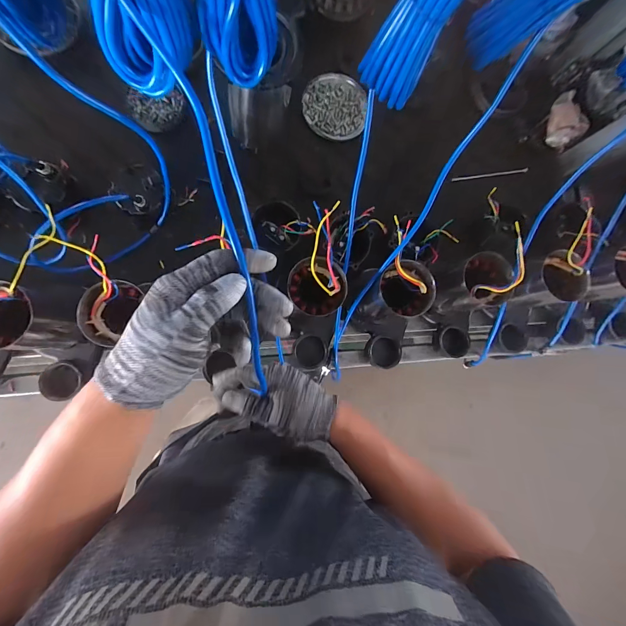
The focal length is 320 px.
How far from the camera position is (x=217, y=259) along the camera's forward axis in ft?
0.846

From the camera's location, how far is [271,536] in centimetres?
24.6

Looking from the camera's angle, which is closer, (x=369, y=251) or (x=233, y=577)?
(x=233, y=577)

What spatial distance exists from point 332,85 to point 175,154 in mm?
368

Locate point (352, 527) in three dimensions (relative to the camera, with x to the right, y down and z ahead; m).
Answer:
(0.032, 0.177, 0.260)

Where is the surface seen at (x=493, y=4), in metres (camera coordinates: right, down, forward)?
(0.180, -0.307, 0.314)

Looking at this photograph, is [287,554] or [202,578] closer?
[202,578]

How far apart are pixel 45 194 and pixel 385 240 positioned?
593 millimetres

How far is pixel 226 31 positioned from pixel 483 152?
75.8 cm

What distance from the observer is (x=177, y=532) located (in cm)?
23.5

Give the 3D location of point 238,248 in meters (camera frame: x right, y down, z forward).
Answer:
(-0.062, -0.053, 0.261)

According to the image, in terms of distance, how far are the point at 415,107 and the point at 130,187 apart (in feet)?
2.099

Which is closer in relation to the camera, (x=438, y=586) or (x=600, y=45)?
(x=438, y=586)

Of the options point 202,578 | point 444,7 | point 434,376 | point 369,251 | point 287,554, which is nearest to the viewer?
point 202,578

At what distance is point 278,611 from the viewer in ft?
0.614

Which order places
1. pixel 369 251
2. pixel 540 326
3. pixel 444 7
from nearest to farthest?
pixel 444 7, pixel 369 251, pixel 540 326

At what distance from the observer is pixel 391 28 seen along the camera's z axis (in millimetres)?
296

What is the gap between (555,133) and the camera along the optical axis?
695 mm

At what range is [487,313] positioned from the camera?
680mm

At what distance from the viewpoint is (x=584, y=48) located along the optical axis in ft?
2.259

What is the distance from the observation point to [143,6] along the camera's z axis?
0.241m

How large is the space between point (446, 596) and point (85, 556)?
0.254 m
